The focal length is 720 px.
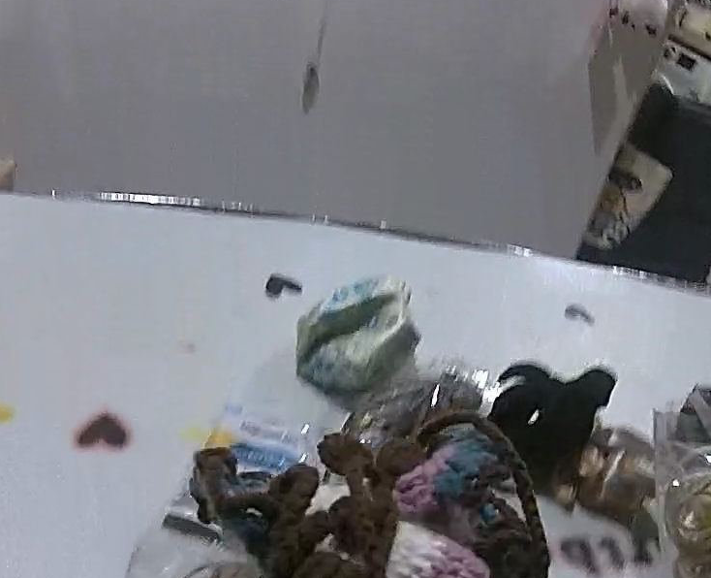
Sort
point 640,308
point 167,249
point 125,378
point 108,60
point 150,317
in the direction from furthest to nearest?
point 108,60 > point 640,308 > point 167,249 > point 150,317 > point 125,378

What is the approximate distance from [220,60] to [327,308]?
0.83 m

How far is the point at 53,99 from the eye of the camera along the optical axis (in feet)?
3.69

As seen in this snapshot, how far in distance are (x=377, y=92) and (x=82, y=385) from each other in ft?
3.01

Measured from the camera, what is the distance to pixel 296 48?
3.771 ft

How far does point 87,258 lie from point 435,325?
26.6 centimetres

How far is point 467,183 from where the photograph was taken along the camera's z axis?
4.332ft

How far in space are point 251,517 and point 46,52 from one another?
45.11 inches

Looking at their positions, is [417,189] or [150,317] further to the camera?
[417,189]

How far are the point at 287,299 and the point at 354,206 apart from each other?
802 millimetres

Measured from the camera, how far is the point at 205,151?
122.0 centimetres

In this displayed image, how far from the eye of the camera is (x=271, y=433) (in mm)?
387

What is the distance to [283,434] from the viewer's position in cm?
39.0

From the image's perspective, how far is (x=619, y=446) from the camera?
1.332 ft

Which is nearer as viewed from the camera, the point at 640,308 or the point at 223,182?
the point at 640,308

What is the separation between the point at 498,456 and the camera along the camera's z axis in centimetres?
15.8

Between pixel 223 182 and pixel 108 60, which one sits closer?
pixel 108 60

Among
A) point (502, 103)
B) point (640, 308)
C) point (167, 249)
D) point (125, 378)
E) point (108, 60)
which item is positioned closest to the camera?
point (125, 378)

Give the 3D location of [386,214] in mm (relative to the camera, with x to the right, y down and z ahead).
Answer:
(55, -137, 1329)

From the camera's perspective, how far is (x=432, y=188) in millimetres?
1317

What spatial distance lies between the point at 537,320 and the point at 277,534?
47.8cm

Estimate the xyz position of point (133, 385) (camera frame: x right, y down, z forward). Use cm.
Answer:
(-13.2, 5.4, 41.1)

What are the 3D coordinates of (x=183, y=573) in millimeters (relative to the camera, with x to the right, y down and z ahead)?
(-81, 129, 308)
